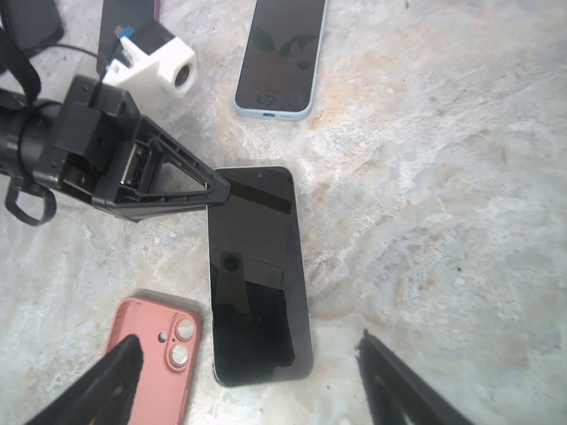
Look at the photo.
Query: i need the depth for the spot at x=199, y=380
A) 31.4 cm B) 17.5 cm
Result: B
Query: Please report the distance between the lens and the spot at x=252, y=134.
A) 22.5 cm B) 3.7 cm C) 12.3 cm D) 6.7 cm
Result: A
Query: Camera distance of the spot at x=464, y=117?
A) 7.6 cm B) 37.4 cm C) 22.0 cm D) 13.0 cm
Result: C
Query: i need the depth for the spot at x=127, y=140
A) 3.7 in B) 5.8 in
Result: B
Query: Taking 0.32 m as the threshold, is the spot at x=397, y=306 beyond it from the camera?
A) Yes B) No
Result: B
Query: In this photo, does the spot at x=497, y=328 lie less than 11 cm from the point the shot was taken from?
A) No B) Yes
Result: A
